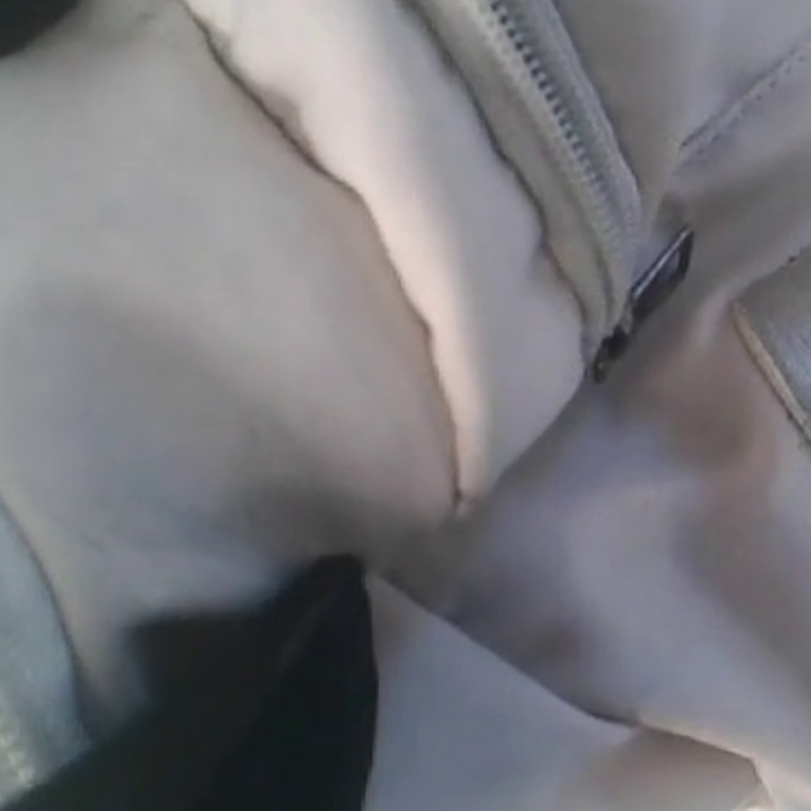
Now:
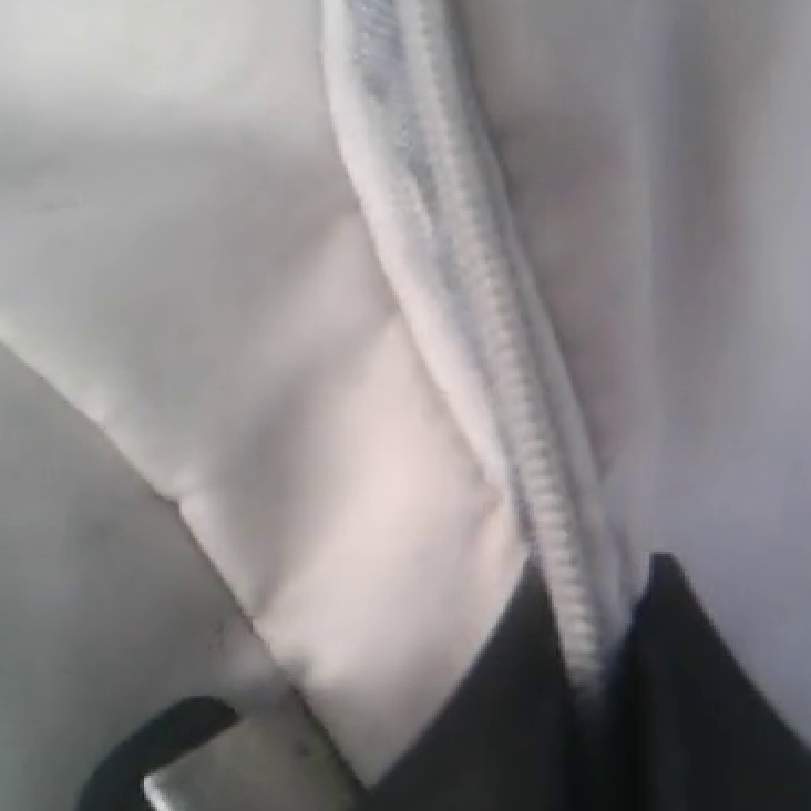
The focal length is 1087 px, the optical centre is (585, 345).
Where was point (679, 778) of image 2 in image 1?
on the gripper
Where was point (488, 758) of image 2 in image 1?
on the gripper
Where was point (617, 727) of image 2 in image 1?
on the gripper
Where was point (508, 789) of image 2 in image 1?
on the gripper
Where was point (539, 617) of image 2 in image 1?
on the gripper
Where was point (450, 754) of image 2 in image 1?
on the gripper
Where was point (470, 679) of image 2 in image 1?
on the gripper
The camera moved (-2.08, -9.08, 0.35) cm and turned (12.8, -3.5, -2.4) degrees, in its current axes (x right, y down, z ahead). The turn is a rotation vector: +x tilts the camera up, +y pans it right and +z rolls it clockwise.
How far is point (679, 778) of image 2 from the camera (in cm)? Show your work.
In image 1: it moves with the camera, so can't triangulate
Depth ≈ 7.6 cm
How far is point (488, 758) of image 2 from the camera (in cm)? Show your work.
In image 1: it moves with the camera, so can't triangulate
Depth ≈ 7.8 cm
